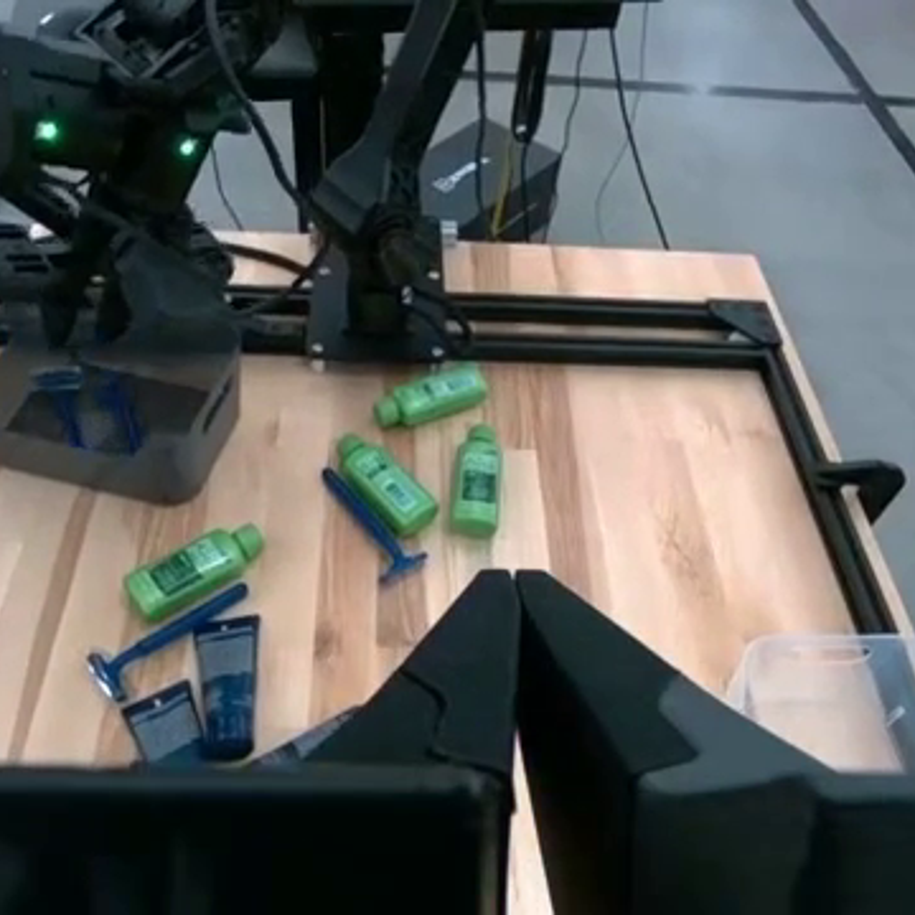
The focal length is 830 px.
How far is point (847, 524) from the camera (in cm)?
66.7
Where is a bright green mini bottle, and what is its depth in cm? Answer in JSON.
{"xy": [448, 392], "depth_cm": 71.3}
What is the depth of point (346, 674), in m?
0.569
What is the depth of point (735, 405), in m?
0.764
